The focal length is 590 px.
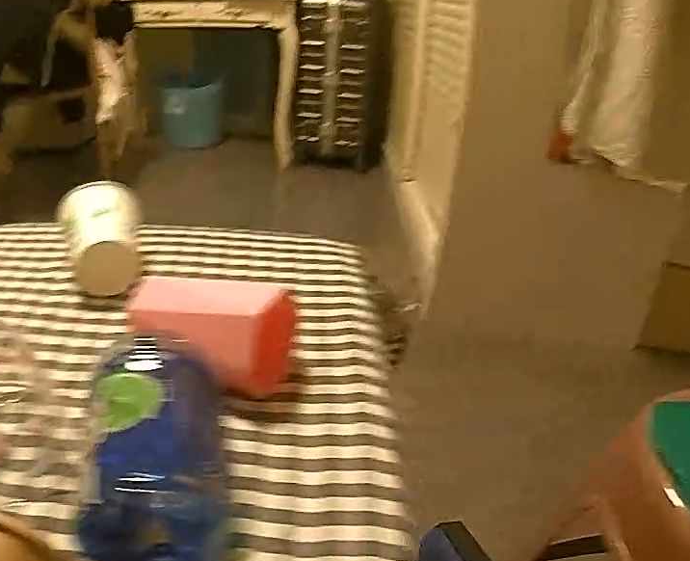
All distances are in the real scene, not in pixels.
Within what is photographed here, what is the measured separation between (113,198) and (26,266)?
0.337 ft

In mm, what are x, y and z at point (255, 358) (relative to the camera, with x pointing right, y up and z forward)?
(-49, -43, 322)

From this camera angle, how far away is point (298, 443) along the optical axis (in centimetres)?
31.6

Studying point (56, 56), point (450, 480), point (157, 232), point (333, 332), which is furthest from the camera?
point (56, 56)

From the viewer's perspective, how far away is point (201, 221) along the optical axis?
71.96 inches

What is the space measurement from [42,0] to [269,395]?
58.30 inches

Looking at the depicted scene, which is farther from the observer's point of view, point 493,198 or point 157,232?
point 493,198

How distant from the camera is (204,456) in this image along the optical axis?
228 millimetres

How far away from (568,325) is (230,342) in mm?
1267

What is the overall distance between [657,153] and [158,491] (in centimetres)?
130.2

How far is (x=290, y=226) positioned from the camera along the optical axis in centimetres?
186.1

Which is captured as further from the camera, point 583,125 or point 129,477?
point 583,125

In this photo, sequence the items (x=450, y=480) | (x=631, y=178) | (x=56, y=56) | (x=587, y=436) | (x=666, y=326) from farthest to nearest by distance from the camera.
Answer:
(x=56, y=56), (x=666, y=326), (x=631, y=178), (x=587, y=436), (x=450, y=480)

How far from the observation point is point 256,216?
190.3 cm

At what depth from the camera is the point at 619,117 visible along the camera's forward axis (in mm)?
1128

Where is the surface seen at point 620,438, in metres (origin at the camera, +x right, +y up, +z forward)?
(0.261, -0.132, 0.495)

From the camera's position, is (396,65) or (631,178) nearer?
(631,178)

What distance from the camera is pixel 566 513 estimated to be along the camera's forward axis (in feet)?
1.693

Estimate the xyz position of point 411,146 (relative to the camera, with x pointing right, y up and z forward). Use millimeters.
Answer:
(235, 453, 1982)

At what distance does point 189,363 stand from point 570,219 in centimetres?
119.1

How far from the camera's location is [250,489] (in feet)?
0.920

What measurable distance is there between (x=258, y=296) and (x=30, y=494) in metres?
0.166

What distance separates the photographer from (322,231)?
184.9 cm
